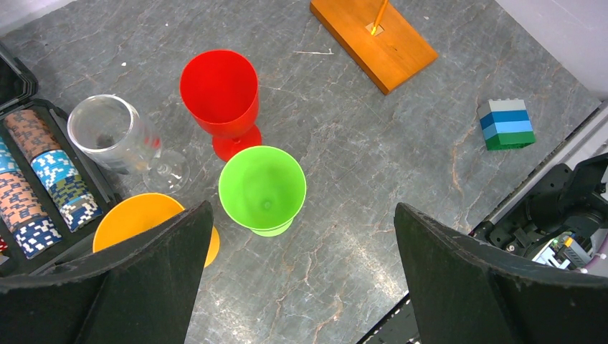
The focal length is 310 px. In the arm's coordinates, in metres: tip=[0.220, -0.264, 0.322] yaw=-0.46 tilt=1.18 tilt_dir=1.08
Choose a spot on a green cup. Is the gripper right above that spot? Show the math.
Green cup: pixel (262, 179)
Where the gripper would land: (289, 249)
Error right in the image ~ -0.035 m
Error up in the image ~ 0.076 m
Image right, in the arm's axes = (cos(yaw), sin(yaw)) = (cos(-0.46), sin(-0.46)) = (0.896, -0.444)
Image up, in the arm's axes = (-sin(yaw), cos(yaw)) = (0.444, 0.896)
Move = error right * image right + error up * image up = -0.035 * (0.896, -0.444) + 0.076 * (0.444, 0.896) = (0.002, 0.084) m
Target = tip + move = (0.220, -0.264) + (0.002, 0.084) = (0.222, -0.180) m
Distance to move = sqrt(0.002**2 + 0.084**2) = 0.084 m
Lined up (within 0.02 m)? 0.084 >= 0.02, so no
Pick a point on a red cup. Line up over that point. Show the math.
Red cup: pixel (218, 82)
Where the gripper would land: (289, 249)
Error right in the image ~ -0.089 m
Error up in the image ~ 0.185 m
Image right, in the arm's axes = (cos(yaw), sin(yaw)) = (cos(-0.46), sin(-0.46)) = (0.896, -0.444)
Image up, in the arm's axes = (-sin(yaw), cos(yaw)) = (0.444, 0.896)
Move = error right * image right + error up * image up = -0.089 * (0.896, -0.444) + 0.185 * (0.444, 0.896) = (0.002, 0.205) m
Target = tip + move = (0.220, -0.264) + (0.002, 0.205) = (0.222, -0.059) m
Distance to move = sqrt(0.002**2 + 0.205**2) = 0.205 m
Lined up to begin with (within 0.02 m)? 0.205 >= 0.02, so no
